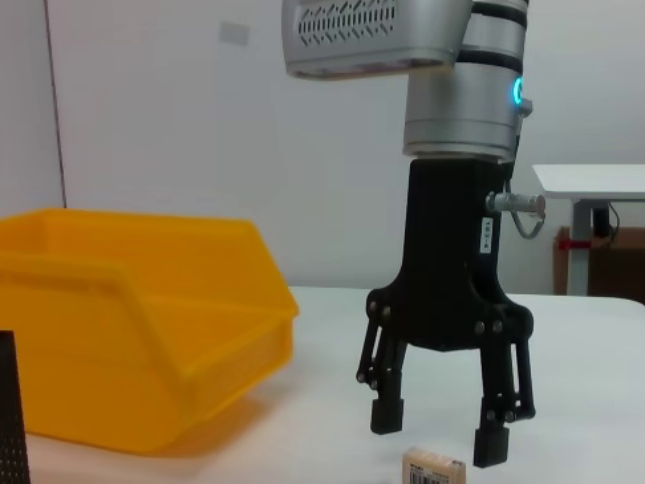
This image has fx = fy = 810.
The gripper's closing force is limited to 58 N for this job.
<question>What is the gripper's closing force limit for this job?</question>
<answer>The closing force limit is 58 N.</answer>
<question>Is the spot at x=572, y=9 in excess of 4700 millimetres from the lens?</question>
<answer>no</answer>
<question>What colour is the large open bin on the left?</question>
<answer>The bin is yellow-orange.</answer>
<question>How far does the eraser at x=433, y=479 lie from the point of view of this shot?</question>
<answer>412 millimetres</answer>
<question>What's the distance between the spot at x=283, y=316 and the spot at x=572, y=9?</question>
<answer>2302 millimetres</answer>
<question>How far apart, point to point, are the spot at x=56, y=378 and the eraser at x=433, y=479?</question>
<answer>230 millimetres</answer>
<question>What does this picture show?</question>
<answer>A robot arm with a black two-fingered gripper reaches down towards a small pale block on a white table, with a plastic bin to the left.</answer>
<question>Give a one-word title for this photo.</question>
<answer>Gripper</answer>
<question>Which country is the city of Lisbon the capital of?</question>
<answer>Lisbon is the capital of Portugal.</answer>
